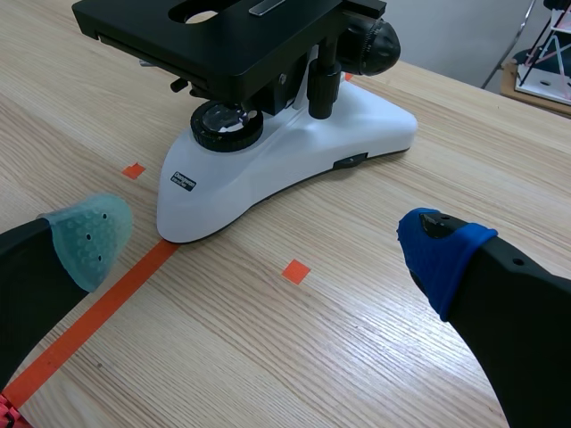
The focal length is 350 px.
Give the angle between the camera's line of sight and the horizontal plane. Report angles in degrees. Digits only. 53
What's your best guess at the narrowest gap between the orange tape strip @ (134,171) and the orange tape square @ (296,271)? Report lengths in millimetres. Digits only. 193
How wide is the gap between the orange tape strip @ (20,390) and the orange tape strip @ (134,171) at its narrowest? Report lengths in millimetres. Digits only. 92
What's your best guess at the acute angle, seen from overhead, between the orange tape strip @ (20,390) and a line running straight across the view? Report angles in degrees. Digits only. 56
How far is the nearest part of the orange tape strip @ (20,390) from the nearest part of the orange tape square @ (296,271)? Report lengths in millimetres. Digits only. 101
